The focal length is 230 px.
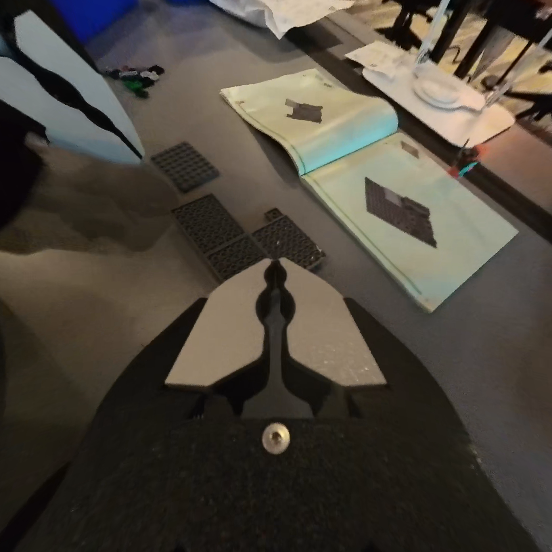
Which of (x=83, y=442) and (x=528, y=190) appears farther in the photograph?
(x=528, y=190)

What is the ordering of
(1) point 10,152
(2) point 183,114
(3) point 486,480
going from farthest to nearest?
(2) point 183,114
(1) point 10,152
(3) point 486,480

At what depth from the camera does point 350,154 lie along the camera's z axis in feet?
0.971

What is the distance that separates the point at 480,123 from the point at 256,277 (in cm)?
47.6

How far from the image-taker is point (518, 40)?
227.4 centimetres

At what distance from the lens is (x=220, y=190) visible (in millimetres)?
256

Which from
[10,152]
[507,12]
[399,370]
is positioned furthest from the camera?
[507,12]

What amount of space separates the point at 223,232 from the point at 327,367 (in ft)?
0.587

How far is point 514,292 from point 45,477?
16.22 inches

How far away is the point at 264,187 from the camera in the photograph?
0.264 metres

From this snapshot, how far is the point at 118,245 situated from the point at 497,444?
1.162 feet

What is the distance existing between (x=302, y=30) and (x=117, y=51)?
0.328 m

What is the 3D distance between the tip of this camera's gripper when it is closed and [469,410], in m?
0.197

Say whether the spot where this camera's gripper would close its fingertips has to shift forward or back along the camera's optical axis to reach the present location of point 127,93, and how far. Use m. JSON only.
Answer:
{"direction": "forward", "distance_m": 0.167}

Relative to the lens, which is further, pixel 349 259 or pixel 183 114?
pixel 183 114

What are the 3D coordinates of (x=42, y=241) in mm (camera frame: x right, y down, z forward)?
(-212, -31, 210)

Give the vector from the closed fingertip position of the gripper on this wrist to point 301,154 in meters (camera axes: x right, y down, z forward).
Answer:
(0.029, -0.132, 0.123)

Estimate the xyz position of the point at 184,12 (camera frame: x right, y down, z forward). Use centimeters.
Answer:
(-16.7, -48.2, 42.4)

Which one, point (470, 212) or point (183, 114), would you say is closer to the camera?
point (470, 212)

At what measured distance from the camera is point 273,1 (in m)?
0.419

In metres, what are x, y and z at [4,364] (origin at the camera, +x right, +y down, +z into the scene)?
(-0.196, 0.064, 0.167)

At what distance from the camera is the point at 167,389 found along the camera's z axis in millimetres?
63

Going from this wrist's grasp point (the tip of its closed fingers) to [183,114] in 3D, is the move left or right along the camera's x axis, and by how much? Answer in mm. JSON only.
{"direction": "left", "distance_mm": 122}

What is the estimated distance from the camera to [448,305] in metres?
0.223

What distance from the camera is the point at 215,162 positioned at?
27.3 cm

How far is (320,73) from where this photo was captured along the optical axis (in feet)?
1.254

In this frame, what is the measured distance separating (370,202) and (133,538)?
0.958 feet
